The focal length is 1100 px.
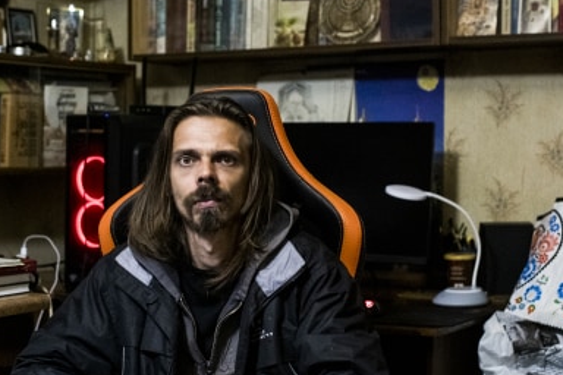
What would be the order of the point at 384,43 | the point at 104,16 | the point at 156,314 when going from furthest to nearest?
the point at 104,16 → the point at 384,43 → the point at 156,314

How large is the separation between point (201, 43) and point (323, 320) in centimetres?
176

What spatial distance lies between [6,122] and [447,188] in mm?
1382

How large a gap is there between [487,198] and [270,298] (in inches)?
60.3

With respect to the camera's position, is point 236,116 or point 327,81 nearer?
point 236,116

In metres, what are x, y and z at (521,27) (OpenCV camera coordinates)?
(0.66, -0.45, 3.11)

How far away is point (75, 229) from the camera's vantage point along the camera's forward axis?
10.5ft

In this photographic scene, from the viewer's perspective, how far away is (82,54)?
379 cm

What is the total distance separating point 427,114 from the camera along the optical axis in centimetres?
347

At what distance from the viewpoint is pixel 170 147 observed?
2.20 metres

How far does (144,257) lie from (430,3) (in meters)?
1.45

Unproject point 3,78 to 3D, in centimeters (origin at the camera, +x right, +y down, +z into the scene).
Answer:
(-87, -34, 341)

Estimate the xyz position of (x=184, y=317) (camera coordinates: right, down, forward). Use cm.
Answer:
(-18, 24, 206)

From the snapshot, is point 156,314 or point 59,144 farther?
point 59,144

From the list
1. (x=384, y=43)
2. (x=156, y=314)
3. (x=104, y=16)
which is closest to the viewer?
(x=156, y=314)

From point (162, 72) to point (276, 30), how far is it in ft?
2.14

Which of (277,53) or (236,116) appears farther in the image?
(277,53)

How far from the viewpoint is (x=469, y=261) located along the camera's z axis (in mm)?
3168

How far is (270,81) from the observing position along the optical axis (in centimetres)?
373

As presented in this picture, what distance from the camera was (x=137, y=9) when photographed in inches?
146

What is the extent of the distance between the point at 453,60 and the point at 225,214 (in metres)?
1.55

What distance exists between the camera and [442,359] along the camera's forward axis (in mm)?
2829

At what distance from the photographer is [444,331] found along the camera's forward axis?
2739 mm
